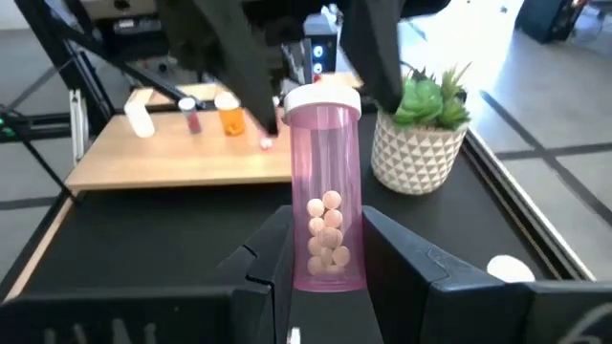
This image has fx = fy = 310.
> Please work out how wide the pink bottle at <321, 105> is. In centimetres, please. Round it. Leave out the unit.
2
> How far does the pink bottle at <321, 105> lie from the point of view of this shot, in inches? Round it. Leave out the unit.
4
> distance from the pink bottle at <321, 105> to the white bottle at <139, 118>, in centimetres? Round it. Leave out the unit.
55
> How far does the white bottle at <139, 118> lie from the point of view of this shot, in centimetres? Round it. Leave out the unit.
56
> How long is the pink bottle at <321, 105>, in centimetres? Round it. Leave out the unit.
6
